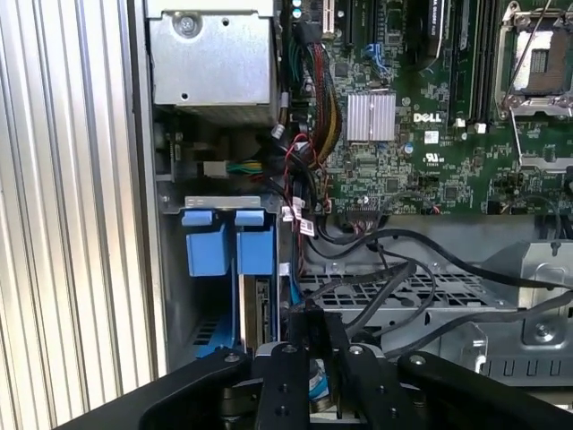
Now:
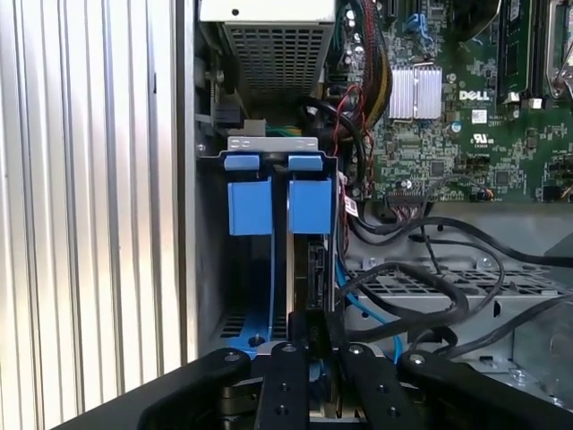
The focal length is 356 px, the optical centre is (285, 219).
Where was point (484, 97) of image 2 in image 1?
[437, 119]
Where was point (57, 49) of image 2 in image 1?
[39, 73]
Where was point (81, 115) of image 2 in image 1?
[66, 135]
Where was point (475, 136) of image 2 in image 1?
[427, 155]
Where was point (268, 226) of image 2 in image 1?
[221, 268]
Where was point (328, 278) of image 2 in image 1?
[272, 307]
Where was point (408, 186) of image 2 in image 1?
[365, 201]
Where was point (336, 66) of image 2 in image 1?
[298, 92]
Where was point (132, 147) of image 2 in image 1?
[115, 165]
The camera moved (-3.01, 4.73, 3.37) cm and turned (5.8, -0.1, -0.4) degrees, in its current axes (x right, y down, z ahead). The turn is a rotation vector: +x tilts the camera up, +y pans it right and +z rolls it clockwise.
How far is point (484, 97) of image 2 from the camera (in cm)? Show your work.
Match in image 1: (437, 119)
Lens distortion: small
With the camera's turn undone = (437, 119) rotated by (-5.8, 0.1, 0.4) degrees = (435, 158)
Shift in y = 158 − 97 = 61 px
Pixels from centre = 158 − 219 = -61 px
Depth = (focal length × move down − pixels from centre × move ahead) / shift = (356 × 4.73 − (-61) × 3.37) / 61 = (1683.88 − (-205.57)) / 61 = 1889.45 / 61 = 31.0 cm
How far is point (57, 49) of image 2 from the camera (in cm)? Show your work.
Match in image 1: (39, 73)
Lens distortion: small
With the camera's turn undone = (39, 73) rotated by (-5.8, 0.1, 0.4) degrees = (49, 112)
Shift in y = 112 − 49 = 63 px
Pixels from centre = 112 − 219 = -107 px
Depth = (focal length × move down − pixels from centre × move ahead) / shift = (356 × 4.73 − (-107) × 3.37) / 63 = (1683.88 − (-360.59)) / 63 = 2044.47 / 63 = 32.5 cm
